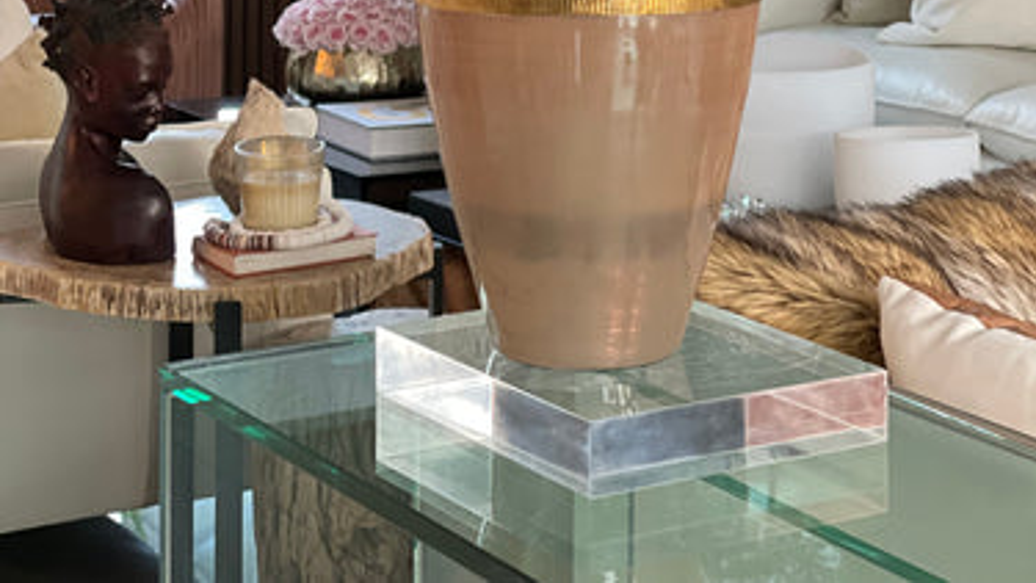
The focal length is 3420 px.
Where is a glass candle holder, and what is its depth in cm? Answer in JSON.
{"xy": [280, 180], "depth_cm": 446.0}
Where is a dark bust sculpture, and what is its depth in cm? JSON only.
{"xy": [103, 120], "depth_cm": 438.2}
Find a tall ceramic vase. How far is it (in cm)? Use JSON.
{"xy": [600, 87], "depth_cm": 297.7}
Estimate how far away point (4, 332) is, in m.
4.56
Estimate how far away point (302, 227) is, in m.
4.49
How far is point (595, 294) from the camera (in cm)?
301.6
